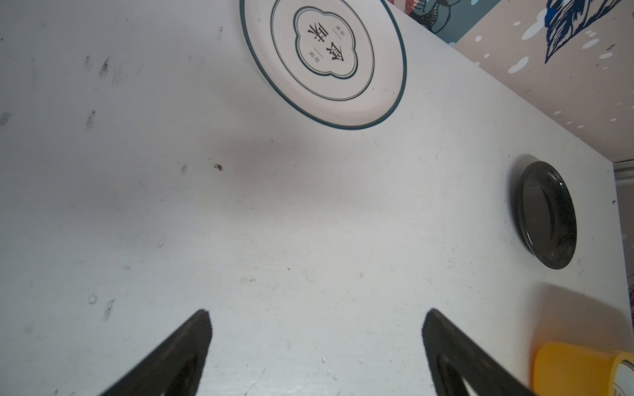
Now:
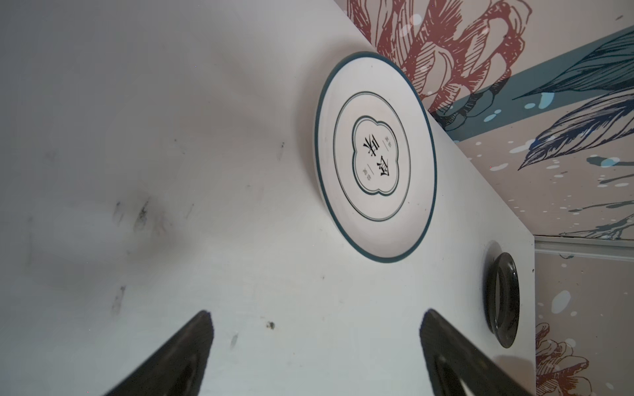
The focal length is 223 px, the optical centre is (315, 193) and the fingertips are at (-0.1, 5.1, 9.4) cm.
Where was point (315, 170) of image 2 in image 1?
[246, 45]
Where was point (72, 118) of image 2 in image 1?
out of view
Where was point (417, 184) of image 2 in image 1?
[382, 72]
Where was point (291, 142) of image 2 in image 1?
[230, 28]
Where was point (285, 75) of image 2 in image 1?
out of view
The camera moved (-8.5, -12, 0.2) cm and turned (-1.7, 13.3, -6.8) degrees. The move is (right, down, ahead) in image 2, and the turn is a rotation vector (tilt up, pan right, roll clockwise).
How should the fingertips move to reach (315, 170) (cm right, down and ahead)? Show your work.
Match in image 1: (246, 45)
Lens distortion: small
Corrected for the turn = (246, 45) rotated by (1.7, -13.3, 6.8) degrees = (203, 9)
Shift in y = 9 - 170 = -161 px
Pixels from centre = 9 - 193 = -184 px
Depth = (focal length * move down - pixels from centre * move ahead) / shift = (223 * (-12) - (-184) * 0.2) / (-161) = (-2676 - (-36.8)) / (-161) = -2639.2 / (-161) = 16.4 cm
Right of the camera: about 0.0 cm
Down from the camera: about -1.5 cm
From the fingertips = (right, down, depth) - fingertips = (0.0, -1.5, 16.4) - (-0.1, 5.1, 9.4) = (0.1, -6.6, 7.0) cm
Between the fingers? no
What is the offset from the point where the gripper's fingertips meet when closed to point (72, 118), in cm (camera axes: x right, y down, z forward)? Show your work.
Match in image 1: out of view, so can't triangulate
Depth by eye: about 9.8 cm
Right of the camera: about -10.8 cm
Down from the camera: about -3.1 cm
From the fingertips = (right, down, depth) - fingertips = (-10.8, -3.1, 9.8) - (-0.1, 5.1, 9.4) = (-10.7, -8.2, 0.4) cm
Between the fingers? no
